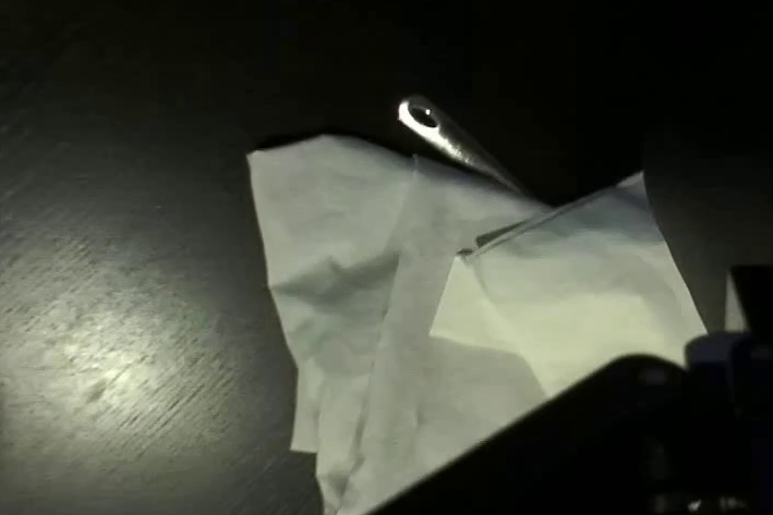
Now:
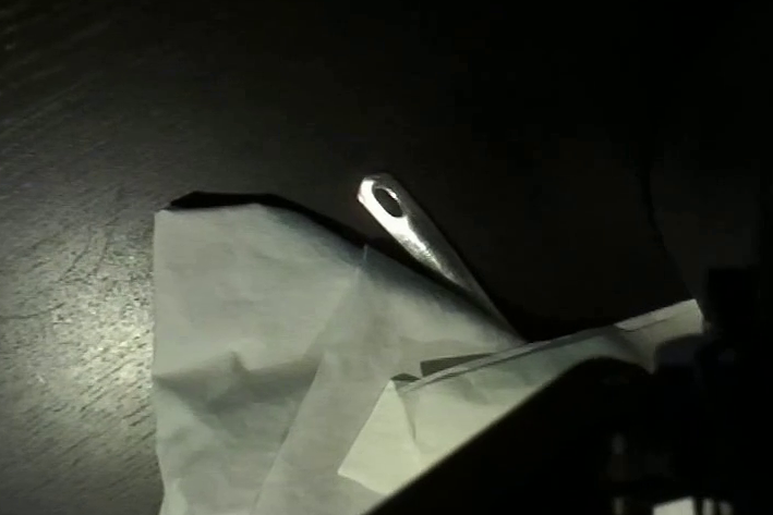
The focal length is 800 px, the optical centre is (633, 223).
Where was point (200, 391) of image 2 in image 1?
[311, 290]
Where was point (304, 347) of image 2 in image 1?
[384, 242]
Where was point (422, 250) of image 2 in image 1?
[454, 150]
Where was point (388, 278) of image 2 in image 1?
[439, 176]
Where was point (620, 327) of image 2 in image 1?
[622, 185]
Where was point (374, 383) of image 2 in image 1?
[444, 258]
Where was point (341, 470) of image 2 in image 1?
[432, 332]
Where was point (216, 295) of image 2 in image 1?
[308, 212]
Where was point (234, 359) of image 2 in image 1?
[332, 262]
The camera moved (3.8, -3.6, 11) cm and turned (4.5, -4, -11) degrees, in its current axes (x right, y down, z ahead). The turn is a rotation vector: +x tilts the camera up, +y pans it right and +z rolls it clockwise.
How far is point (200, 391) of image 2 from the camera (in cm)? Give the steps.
In image 1: (311, 290)
Lens distortion: small
With the camera's turn undone = (311, 290) rotated by (-4.5, 4, 11) degrees = (359, 294)
Shift in x = 359 − 200 = 159 px
Pixels from centre = 359 − 633 = -274 px
Depth = (focal length × move right − pixels from centre × move ahead) / shift = (800 × 3.8 − (-274) × 11) / 159 = (3040 − (-3014)) / 159 = 6054 / 159 = 38.1 cm
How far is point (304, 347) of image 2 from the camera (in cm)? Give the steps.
In image 1: (384, 242)
Lens distortion: small
With the camera's turn undone = (384, 242) rotated by (-4.5, 4, 11) degrees = (438, 262)
Shift in x = 438 − 304 = 134 px
Pixels from centre = 438 − 633 = -195 px
Depth = (focal length × move right − pixels from centre × move ahead) / shift = (800 × 3.8 − (-195) × 11) / 134 = (3040 − (-2145)) / 134 = 5185 / 134 = 38.7 cm
